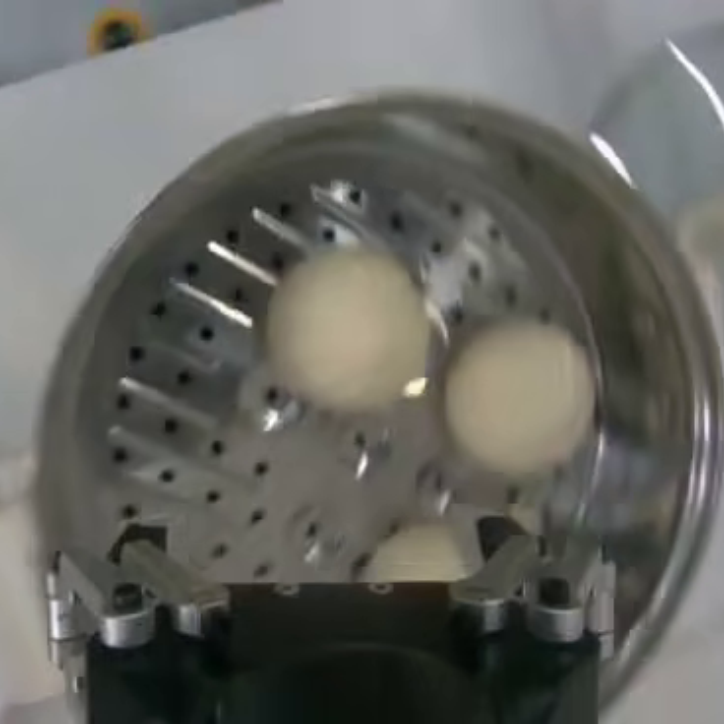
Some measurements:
How broad is the buns? [cm] Number only.
7.5
The steamer near x=679, y=396 and the buns near x=347, y=325: distance? [cm] Number only.
16.4
